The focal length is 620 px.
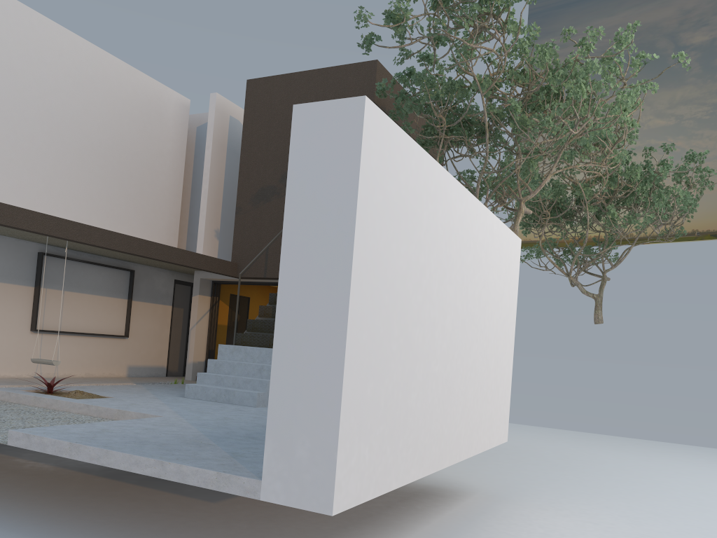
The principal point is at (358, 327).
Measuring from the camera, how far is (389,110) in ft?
36.2

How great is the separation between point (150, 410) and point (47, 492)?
1.23m

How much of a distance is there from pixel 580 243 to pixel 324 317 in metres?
18.6

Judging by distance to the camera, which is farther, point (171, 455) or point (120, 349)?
point (120, 349)

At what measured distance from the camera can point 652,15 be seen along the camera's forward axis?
19.4 m

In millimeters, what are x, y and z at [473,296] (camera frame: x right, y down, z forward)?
(1047, -280, 5619)

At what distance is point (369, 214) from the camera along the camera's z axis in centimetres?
362

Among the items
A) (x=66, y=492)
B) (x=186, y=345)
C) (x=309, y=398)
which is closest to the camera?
(x=309, y=398)

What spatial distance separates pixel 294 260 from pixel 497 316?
3355 millimetres

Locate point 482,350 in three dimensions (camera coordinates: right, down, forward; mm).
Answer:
(1194, 224, 5972)

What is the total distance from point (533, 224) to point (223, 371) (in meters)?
10.2

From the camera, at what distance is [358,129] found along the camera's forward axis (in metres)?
3.50

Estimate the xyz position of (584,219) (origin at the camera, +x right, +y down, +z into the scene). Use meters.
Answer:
(5.48, -2.61, 14.99)

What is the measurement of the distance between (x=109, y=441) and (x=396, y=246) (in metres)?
2.52

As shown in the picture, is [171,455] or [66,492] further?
[66,492]

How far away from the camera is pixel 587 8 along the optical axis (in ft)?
68.1

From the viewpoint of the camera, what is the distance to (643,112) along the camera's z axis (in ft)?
63.5

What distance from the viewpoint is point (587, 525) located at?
20.2ft

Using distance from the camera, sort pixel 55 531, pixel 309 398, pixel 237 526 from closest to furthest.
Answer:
pixel 309 398
pixel 55 531
pixel 237 526

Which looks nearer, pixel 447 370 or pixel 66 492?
pixel 447 370

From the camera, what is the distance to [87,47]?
10660 mm

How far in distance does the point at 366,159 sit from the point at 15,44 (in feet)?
28.5

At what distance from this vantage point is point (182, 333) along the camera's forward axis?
13.2 metres
